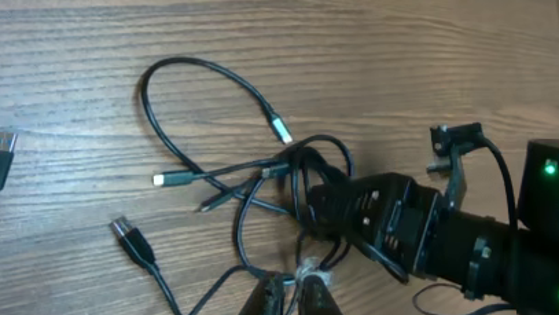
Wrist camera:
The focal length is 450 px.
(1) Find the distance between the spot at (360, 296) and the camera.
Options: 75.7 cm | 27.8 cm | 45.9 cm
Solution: 45.9 cm
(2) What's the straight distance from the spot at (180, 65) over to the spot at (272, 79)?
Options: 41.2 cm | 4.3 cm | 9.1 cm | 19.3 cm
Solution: 9.1 cm
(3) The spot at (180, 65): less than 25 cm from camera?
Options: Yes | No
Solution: No
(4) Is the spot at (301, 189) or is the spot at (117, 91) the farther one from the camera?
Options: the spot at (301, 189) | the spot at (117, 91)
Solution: the spot at (301, 189)
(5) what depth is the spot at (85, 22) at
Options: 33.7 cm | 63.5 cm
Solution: 33.7 cm
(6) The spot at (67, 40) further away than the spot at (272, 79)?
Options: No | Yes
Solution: No
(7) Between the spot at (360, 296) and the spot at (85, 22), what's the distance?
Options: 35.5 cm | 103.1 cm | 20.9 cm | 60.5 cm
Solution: 35.5 cm
